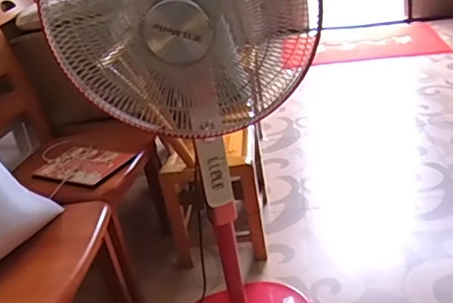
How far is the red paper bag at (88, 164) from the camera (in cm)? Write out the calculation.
Opposite edges: (32, 176), (132, 155)
Physical size ≈ 28.8 cm
Size in the image = √((132 - 32)² + (176 - 155)²) = 102 px
Focal length ≈ 500 px
Depth = focal length · physical size / size in the image = 500 · 28.8 / 102 = 141.2 cm
